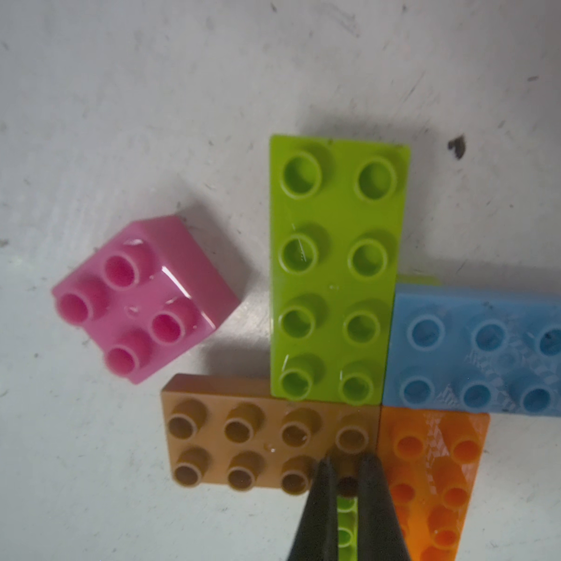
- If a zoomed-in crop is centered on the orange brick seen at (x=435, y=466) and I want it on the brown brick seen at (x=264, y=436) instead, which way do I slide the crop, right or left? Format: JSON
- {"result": "left"}
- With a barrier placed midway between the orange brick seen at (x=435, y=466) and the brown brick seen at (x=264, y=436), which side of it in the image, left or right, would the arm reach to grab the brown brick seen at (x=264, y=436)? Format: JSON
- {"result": "left"}
